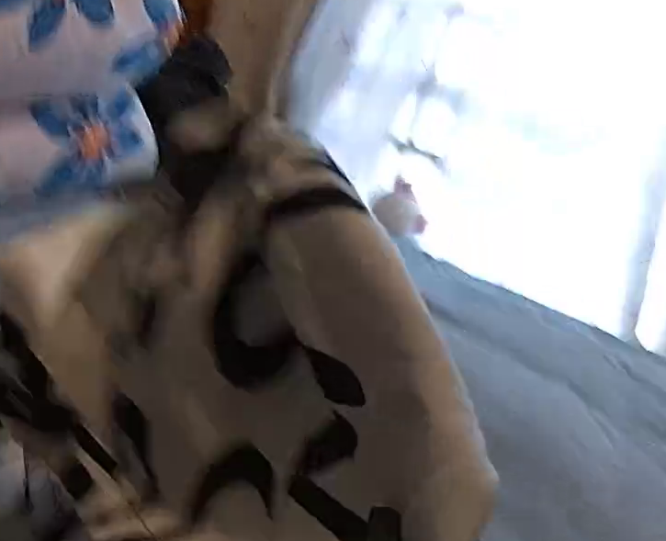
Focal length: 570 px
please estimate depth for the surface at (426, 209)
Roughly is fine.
That's 136 cm.
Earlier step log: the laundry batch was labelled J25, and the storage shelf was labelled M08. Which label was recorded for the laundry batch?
J25
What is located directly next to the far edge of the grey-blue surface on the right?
A bright window area is next to the far edge of that surface.
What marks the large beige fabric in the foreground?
The beige fabric bears bold black curved and straight markings.
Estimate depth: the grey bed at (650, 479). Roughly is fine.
50 cm from the camera.
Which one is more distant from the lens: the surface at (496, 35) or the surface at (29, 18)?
The surface at (496, 35) is the more distant one.
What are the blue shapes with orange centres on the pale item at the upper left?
Printed flowers
